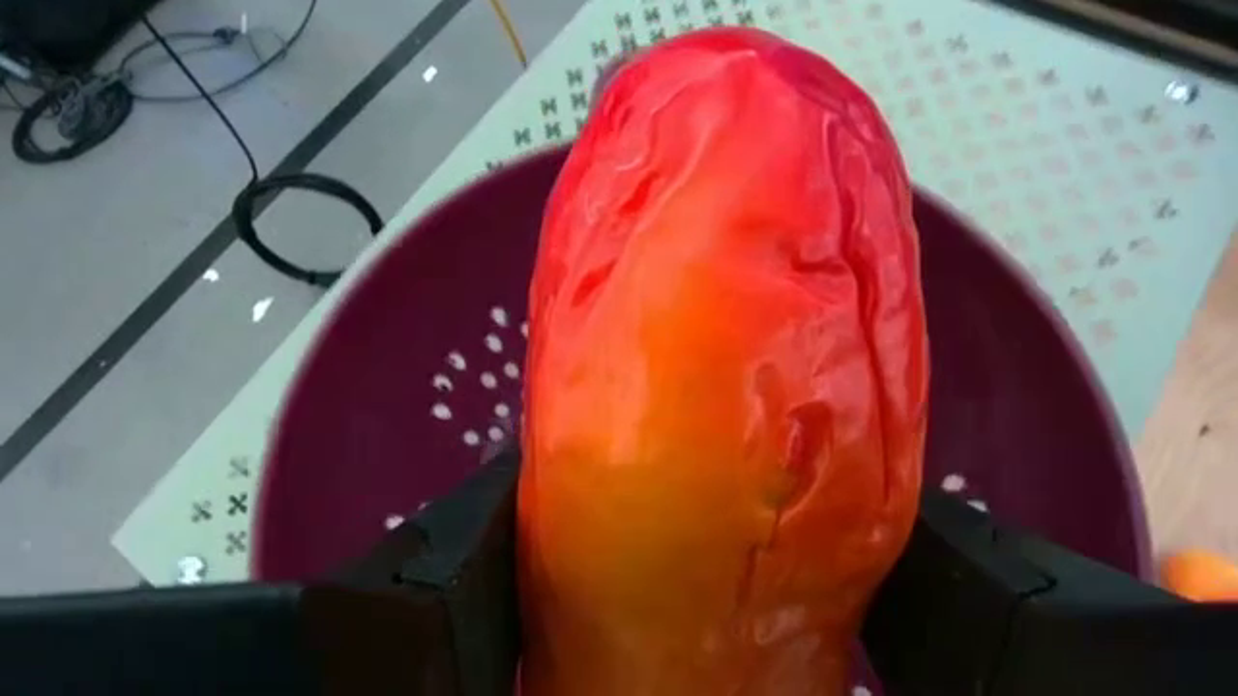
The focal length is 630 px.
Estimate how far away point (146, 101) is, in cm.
160.7
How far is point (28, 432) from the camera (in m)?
1.31
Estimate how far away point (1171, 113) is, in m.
0.20
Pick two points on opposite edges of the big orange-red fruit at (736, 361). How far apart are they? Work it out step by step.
Real size ≈ 5.0 cm
Endpoints: (527, 361), (929, 361)
Size in the image = 929 − 527 = 402 px
